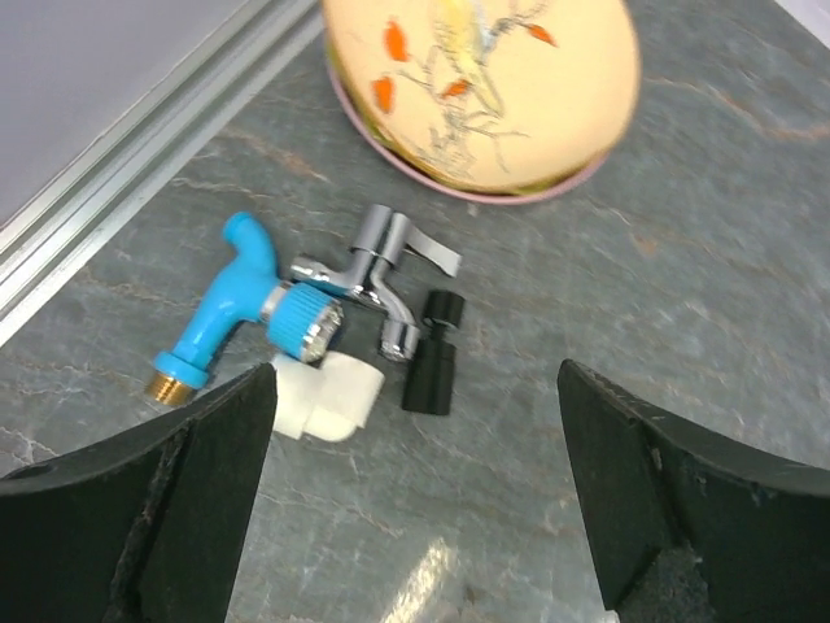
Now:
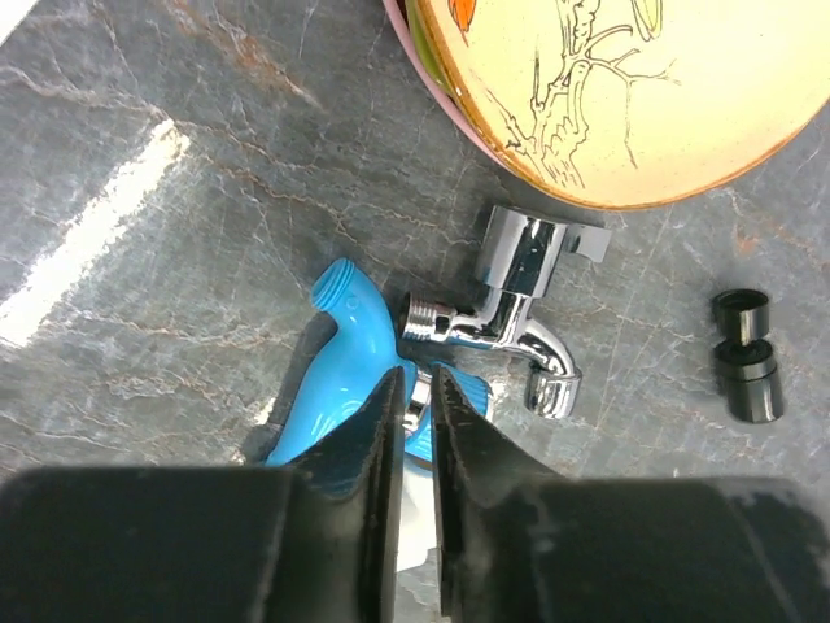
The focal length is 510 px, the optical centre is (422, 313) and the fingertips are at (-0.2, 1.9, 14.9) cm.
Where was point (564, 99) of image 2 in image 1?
[453, 144]
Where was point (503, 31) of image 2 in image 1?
[409, 117]
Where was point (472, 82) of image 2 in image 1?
[394, 132]
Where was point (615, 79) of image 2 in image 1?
[483, 136]
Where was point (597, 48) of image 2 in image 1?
[467, 122]
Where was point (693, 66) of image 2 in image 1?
[531, 126]
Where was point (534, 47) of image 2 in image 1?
[429, 123]
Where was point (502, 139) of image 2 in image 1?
[417, 157]
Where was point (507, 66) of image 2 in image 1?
[414, 130]
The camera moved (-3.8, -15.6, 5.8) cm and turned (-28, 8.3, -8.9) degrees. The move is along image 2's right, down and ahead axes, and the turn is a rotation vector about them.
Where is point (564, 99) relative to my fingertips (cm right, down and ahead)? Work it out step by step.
Same point in image 1: (453, 144)
Lens distortion: small
Without the rotation = (453, 144) rotated by (28, -8.3, 8.9) degrees = (435, -215)
Shift in y = -215 - 99 = -314 px
Pixels from centre = -215 - 313 = -528 px
Depth = (focal length · move down - pixels from centre · move ahead) / shift = (510 · (-15.6) - (-528) · 5.8) / (-314) = (-7956 - (-3062.4)) / (-314) = -4893.6 / (-314) = 15.6 cm
Right of the camera = (x - centre x) · depth / focal length = (564 - 422) · 15.6 / 510 = 4.3 cm
Down from the camera = (y - centre y) · depth / focal length = (99 - 313) · 15.6 / 510 = -6.5 cm
Offset = (right, down, depth) - fingertips = (4.3, -6.5, 15.6) - (-0.2, 1.9, 14.9) = (4.5, -8.4, 0.7) cm
Would closing now pinch that exact spot? no
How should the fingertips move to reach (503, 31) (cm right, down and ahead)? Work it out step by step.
Same point in image 1: (409, 117)
Lens distortion: small
Without the rotation = (409, 117) rotated by (28, -8.3, 8.9) degrees = (381, -286)
Shift in y = -286 - 31 = -317 px
Pixels from centre = -286 - 313 = -599 px
Depth = (focal length · move down - pixels from centre · move ahead) / shift = (510 · (-15.6) - (-599) · 5.8) / (-317) = (-7956 - (-3474.2)) / (-317) = -4481.8 / (-317) = 14.1 cm
Right of the camera = (x - centre x) · depth / focal length = (503 - 422) · 14.1 / 510 = 2.2 cm
Down from the camera = (y - centre y) · depth / focal length = (31 - 313) · 14.1 / 510 = -7.8 cm
Offset = (right, down, depth) - fingertips = (2.2, -7.8, 14.1) - (-0.2, 1.9, 14.9) = (2.4, -9.7, -0.8) cm
Would closing now pinch that exact spot? no
